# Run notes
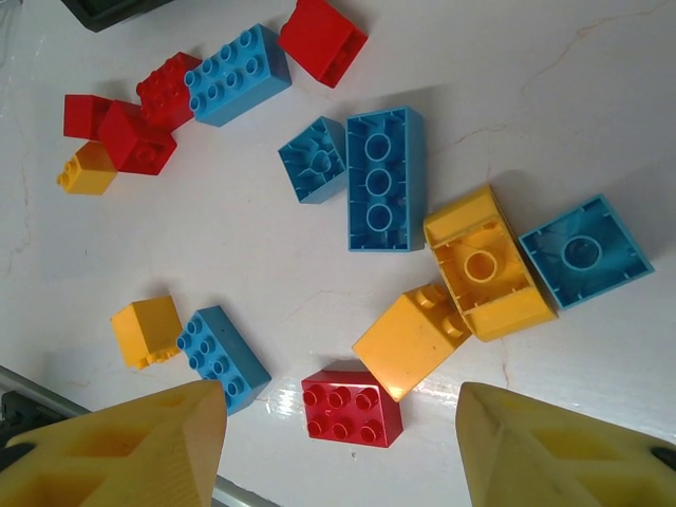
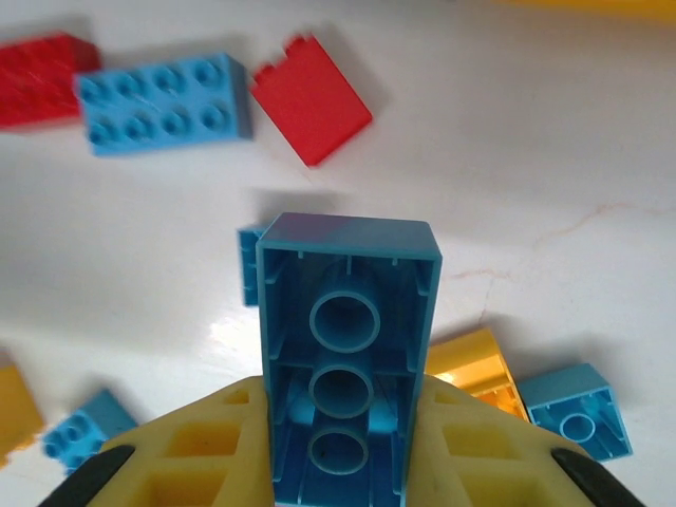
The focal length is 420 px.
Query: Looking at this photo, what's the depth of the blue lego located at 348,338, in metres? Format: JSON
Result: {"value_m": 0.080}
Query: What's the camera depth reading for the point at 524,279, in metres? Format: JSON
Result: {"value_m": 0.174}
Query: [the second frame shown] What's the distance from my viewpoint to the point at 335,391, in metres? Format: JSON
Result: {"value_m": 0.087}
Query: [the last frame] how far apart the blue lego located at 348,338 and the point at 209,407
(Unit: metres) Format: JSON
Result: {"value_m": 0.029}
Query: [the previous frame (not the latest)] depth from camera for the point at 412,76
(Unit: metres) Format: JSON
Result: {"value_m": 0.200}
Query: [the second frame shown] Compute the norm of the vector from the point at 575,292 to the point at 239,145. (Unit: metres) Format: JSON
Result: {"value_m": 0.155}
